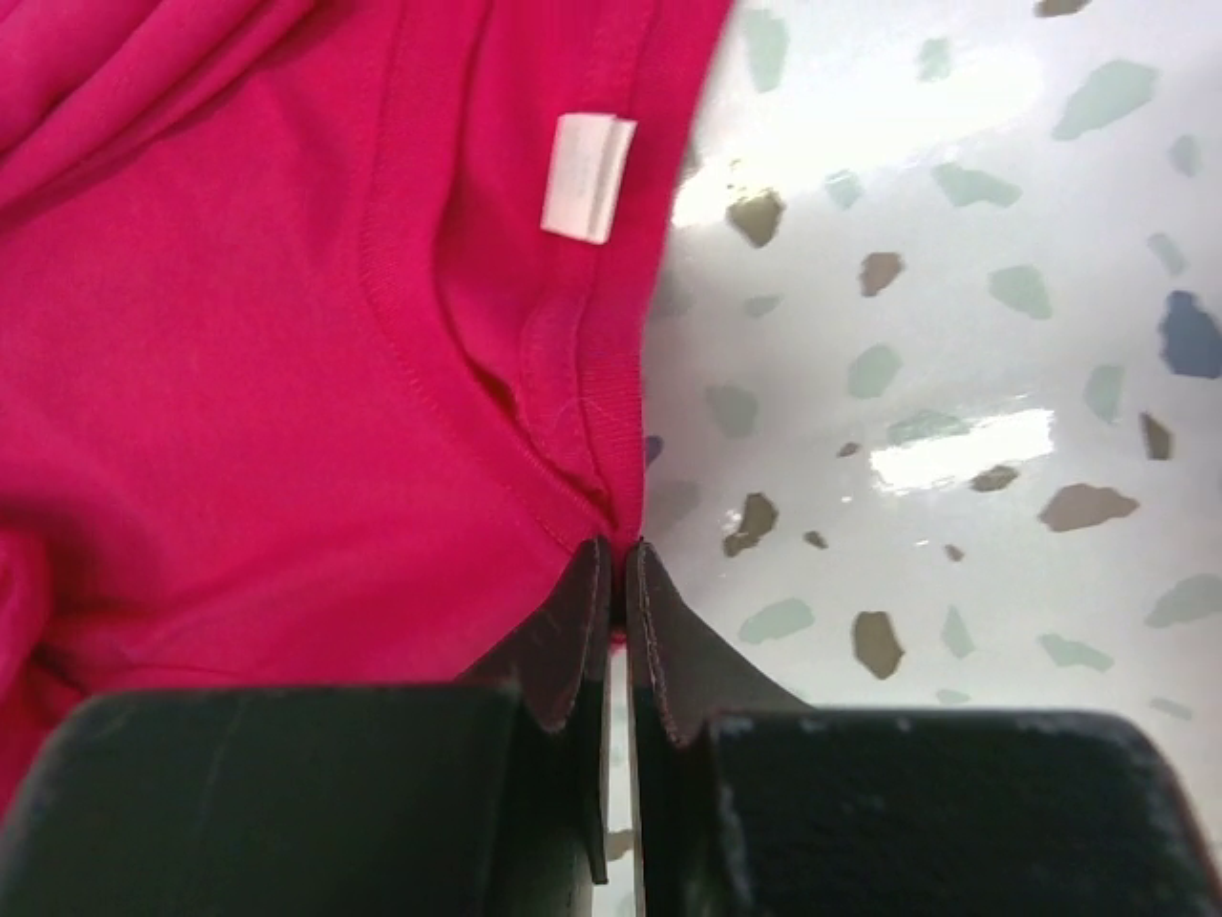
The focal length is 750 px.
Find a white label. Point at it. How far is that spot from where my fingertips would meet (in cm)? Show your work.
Where the fingertips would meet: at (619, 561), depth ≈ 14.9 cm
White label: at (583, 176), depth ≈ 17.6 cm
Ahead = object depth - fingertip depth = 17.6 - 14.9 = 2.7 cm
Right of the fingertips ≈ -0.9 cm
Down from the fingertips ≈ -8.7 cm
Distance = √(ahead² + right² + down²) = √(2.7² + (-0.9)² + (-8.7)²) = 9.2 cm
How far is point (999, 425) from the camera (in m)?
0.180
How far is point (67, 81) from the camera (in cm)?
17.9
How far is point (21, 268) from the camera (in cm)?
21.6
